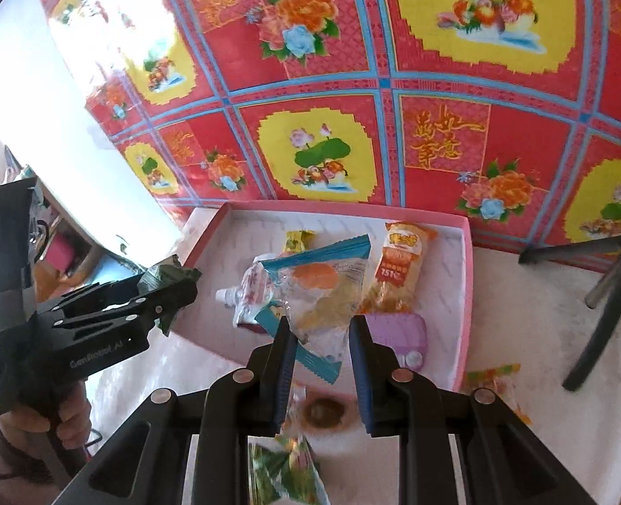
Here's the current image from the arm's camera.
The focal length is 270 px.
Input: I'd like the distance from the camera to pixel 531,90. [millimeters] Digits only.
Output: 107
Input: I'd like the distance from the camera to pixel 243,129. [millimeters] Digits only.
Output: 245
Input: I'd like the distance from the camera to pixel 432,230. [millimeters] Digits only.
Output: 243
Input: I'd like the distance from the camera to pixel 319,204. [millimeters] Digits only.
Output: 283
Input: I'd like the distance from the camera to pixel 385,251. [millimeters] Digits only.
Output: 234
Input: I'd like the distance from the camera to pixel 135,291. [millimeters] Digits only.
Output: 194
